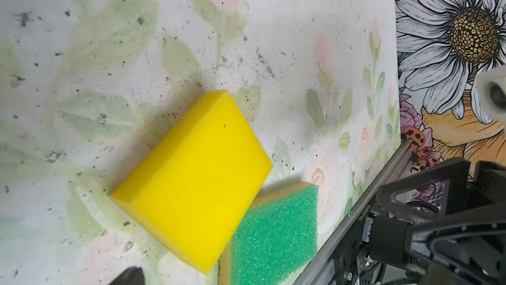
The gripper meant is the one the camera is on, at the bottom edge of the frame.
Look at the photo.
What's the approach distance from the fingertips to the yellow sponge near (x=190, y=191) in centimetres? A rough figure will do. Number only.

7

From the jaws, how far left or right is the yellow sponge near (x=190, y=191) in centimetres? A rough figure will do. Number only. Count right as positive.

-6

